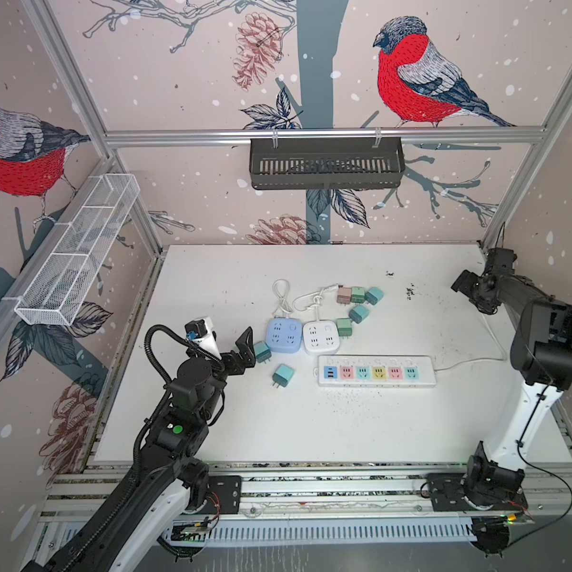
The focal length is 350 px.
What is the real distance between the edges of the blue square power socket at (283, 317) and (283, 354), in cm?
10.7
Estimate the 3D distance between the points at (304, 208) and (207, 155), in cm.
34.6
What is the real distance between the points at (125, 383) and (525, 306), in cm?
94.7
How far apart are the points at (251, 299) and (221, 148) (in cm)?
45.6
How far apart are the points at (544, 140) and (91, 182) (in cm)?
120.8
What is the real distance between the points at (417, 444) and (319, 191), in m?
0.771
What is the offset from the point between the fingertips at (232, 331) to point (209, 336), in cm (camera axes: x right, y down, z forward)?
-2.3, -0.7, -10.9
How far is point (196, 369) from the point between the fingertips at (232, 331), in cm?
20.1
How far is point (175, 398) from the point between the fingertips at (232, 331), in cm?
22.8
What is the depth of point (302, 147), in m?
0.955
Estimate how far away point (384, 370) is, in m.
0.901
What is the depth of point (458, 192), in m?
1.119
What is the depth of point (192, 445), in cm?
57.7
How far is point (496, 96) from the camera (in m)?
0.890
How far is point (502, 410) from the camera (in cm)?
64.3
